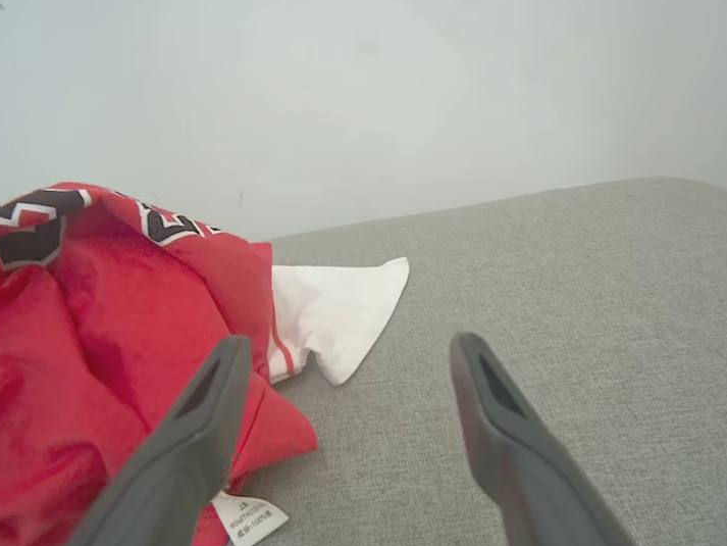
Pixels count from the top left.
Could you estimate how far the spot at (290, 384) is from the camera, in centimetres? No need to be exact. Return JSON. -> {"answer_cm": 27}
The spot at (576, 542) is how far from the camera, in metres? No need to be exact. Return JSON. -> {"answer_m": 0.06}
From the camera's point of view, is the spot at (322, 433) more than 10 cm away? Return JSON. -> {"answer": true}
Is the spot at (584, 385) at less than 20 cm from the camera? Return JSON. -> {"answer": false}
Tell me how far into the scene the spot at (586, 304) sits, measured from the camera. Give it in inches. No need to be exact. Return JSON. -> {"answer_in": 12}
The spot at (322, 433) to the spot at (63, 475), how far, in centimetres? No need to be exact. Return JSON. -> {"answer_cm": 11}
